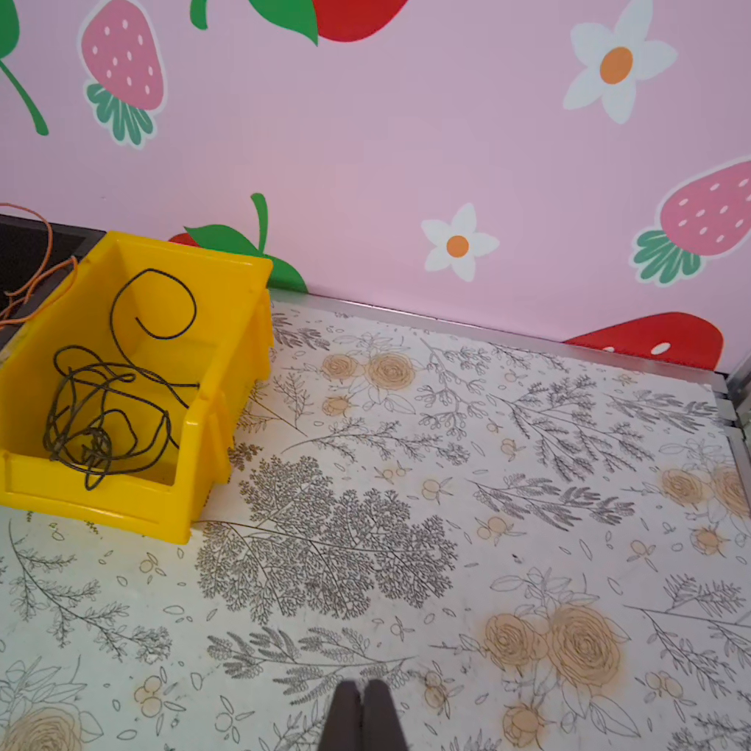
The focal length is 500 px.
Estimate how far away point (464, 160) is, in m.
0.368
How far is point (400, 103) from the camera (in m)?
0.352
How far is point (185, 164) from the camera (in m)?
0.418
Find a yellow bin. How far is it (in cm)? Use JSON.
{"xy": [152, 501], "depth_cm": 27.1}
